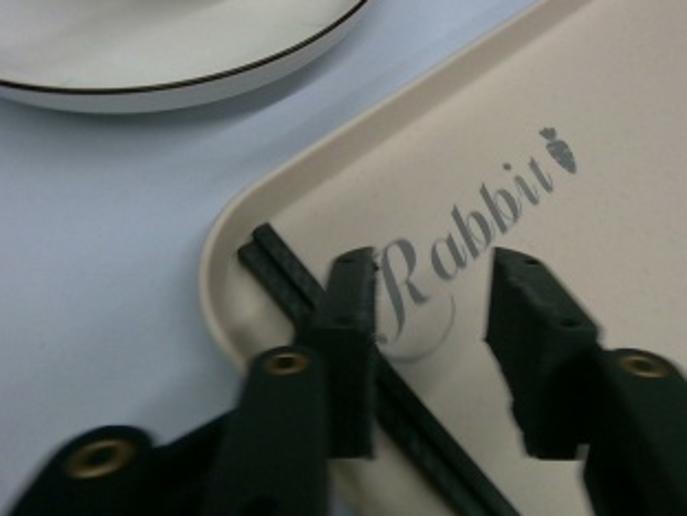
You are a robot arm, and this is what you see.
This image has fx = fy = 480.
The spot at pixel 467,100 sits 17.4 centimeters from the camera.
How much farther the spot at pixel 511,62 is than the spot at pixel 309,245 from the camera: 3.3 centimeters.
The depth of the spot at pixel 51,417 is 13.1 centimeters.
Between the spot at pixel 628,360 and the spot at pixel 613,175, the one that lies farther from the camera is the spot at pixel 613,175.
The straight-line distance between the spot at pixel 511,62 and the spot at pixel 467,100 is 2.8 centimeters.
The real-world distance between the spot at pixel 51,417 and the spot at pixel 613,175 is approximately 18.7 centimeters.
